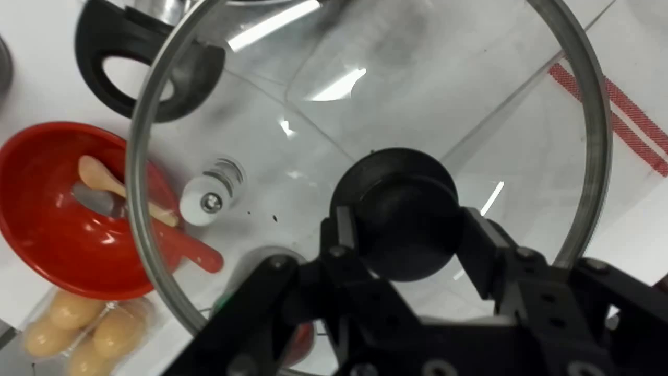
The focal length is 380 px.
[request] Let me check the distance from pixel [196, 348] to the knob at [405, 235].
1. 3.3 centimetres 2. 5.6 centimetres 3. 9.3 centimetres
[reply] 3. 9.3 centimetres
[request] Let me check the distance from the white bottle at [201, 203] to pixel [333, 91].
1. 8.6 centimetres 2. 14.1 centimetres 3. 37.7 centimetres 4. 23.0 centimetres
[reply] 2. 14.1 centimetres
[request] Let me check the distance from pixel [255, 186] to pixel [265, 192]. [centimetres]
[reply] 1.0 centimetres.
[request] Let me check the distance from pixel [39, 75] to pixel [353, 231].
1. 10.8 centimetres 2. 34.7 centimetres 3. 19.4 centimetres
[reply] 2. 34.7 centimetres
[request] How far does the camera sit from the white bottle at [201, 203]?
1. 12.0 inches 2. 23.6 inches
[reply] 1. 12.0 inches
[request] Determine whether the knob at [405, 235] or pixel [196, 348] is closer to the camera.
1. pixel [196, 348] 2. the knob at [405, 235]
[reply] 1. pixel [196, 348]
